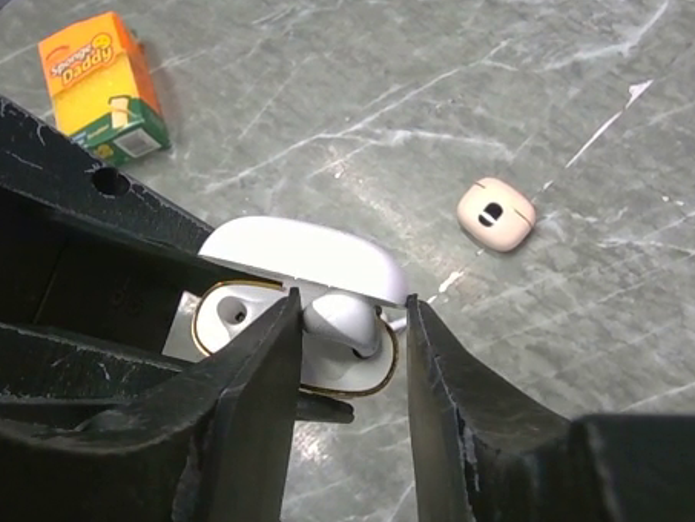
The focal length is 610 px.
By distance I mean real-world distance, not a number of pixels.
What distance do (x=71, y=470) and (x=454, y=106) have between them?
1.542 feet

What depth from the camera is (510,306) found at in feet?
1.43

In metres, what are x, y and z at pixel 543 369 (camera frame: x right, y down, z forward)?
(0.138, 0.076, 0.420)

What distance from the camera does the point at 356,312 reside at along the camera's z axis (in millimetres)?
143

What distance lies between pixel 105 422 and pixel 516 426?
0.05m

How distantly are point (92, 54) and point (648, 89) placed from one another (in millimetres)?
451

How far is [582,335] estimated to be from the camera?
421 millimetres

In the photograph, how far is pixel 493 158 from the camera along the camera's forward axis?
0.46m

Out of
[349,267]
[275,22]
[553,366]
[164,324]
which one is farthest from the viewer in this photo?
[275,22]

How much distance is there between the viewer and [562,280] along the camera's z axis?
0.43 metres

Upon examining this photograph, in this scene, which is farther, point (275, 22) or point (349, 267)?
point (275, 22)

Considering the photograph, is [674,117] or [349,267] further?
[674,117]

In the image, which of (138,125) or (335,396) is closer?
(335,396)

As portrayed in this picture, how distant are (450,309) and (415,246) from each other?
5.5 cm

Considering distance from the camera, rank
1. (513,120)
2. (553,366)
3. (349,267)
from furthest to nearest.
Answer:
(513,120) → (553,366) → (349,267)

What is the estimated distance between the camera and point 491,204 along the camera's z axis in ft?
1.42

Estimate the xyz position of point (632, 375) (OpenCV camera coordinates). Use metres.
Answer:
(0.196, 0.079, 0.408)

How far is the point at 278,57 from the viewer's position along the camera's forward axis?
52.4 cm

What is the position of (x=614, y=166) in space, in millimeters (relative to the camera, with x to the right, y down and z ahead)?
(202, -71, 444)

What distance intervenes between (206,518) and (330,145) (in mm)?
443

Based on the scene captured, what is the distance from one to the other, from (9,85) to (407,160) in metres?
0.39

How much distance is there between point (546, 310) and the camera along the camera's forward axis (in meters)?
0.43

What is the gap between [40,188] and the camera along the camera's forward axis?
15.1 centimetres
